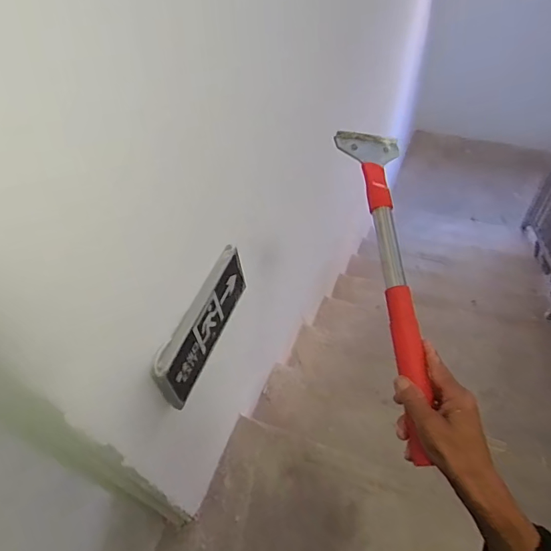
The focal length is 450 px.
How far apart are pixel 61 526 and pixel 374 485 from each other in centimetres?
95.1

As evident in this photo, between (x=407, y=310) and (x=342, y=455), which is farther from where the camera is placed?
(x=342, y=455)

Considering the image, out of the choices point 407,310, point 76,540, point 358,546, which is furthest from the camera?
point 76,540

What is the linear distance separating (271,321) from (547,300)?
1557mm

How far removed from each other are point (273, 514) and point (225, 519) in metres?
0.125

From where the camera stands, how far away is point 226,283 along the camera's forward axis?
94.8 centimetres

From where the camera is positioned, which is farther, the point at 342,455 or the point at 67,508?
the point at 67,508

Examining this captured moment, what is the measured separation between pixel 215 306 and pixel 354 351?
115.3 cm

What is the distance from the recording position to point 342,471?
3.909 ft

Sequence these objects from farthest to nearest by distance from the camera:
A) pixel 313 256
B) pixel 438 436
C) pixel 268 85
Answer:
pixel 313 256 > pixel 268 85 > pixel 438 436

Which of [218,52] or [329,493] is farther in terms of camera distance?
[218,52]

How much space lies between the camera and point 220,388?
134.0cm

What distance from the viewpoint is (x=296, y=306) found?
172.2cm

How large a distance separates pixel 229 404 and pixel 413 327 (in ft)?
3.228

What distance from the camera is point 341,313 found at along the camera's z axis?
1.948 m

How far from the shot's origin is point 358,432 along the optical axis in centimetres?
126.9

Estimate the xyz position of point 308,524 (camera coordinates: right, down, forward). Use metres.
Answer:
(0.083, 0.627, 1.121)

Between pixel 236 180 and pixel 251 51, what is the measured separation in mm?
446

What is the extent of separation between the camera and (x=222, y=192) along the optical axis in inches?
60.03

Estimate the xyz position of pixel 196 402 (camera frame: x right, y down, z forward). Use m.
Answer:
(-0.229, 0.367, 1.288)

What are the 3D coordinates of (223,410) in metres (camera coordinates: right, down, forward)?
(-0.156, 0.400, 1.323)

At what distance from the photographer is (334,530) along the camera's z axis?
1.094 meters

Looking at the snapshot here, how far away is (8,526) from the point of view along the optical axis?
1.350 m
